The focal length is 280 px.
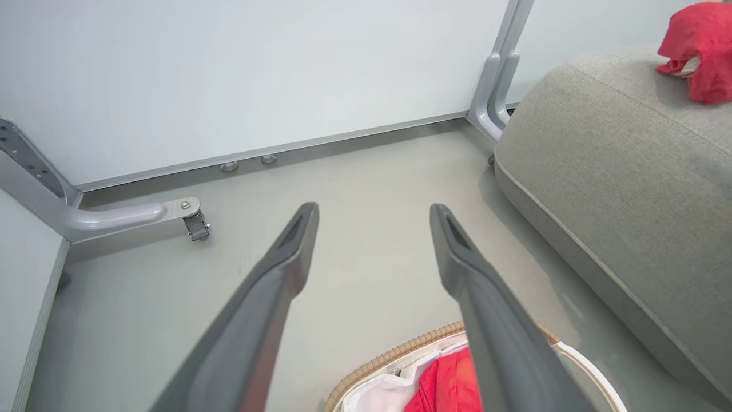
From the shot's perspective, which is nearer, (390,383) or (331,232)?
(390,383)

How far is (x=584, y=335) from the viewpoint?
1.548 feet

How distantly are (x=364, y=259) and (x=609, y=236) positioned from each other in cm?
39.8

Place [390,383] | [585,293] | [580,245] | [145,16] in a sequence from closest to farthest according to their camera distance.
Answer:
[390,383] → [145,16] → [580,245] → [585,293]

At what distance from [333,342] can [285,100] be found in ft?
1.50

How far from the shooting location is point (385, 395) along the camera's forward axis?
326mm

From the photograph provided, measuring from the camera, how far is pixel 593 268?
452 mm

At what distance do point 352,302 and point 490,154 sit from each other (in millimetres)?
554

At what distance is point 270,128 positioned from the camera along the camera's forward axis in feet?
1.94

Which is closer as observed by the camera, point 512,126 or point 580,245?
point 580,245

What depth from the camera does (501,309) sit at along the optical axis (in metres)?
0.07

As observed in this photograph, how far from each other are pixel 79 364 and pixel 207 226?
10.72 inches

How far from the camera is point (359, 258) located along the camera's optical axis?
21.38 inches

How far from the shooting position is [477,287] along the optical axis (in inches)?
2.86

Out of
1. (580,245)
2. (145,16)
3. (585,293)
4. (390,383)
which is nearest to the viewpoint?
(390,383)

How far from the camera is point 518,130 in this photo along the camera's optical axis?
1.720 ft

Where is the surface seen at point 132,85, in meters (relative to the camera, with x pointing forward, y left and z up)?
(0.439, 0.381, 0.179)

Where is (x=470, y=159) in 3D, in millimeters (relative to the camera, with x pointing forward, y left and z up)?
(758, -281, 99)

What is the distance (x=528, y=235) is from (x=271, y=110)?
0.60 metres

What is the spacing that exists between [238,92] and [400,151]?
0.42 m

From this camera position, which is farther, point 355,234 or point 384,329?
point 355,234

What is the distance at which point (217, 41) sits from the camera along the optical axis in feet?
1.46

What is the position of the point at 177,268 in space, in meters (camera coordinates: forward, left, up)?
(0.505, 0.349, -0.133)
